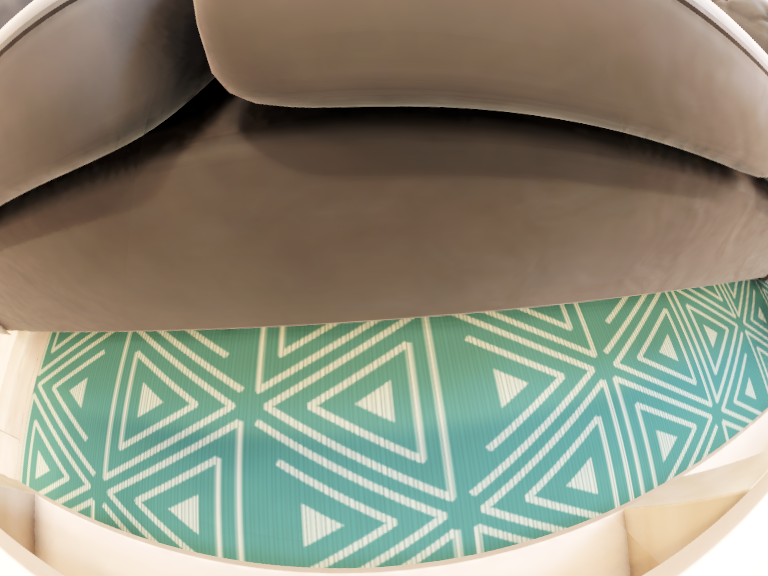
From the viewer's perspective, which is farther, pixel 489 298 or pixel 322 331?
pixel 322 331

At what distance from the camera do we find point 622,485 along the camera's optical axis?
0.293m

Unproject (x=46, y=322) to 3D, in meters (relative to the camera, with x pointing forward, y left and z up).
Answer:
(0.309, 0.518, -0.053)

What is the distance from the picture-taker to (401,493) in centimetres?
31.2

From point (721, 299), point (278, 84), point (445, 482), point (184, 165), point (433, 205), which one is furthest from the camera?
point (721, 299)

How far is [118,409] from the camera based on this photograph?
34.2 cm

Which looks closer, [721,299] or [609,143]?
[609,143]

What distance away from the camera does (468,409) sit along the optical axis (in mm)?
368

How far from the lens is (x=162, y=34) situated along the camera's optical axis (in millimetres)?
102

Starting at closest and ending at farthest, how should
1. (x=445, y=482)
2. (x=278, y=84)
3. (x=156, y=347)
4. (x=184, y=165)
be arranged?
(x=278, y=84)
(x=184, y=165)
(x=445, y=482)
(x=156, y=347)

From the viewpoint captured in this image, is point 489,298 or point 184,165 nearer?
point 184,165

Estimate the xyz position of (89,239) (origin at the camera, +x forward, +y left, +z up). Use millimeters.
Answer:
(207, 264, 43)

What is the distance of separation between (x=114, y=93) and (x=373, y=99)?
5.03 inches

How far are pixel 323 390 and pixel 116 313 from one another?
280 mm

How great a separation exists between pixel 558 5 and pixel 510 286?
27.9cm

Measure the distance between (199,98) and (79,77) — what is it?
16.1cm

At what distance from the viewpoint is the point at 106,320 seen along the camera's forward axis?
317 millimetres

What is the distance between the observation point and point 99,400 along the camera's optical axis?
34.5 centimetres

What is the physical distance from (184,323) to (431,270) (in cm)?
28.7

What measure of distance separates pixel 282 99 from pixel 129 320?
1.177 ft

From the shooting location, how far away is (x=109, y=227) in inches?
7.96

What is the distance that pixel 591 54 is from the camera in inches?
3.73

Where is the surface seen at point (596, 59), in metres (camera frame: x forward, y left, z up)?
(0.096, -0.092, 0.099)
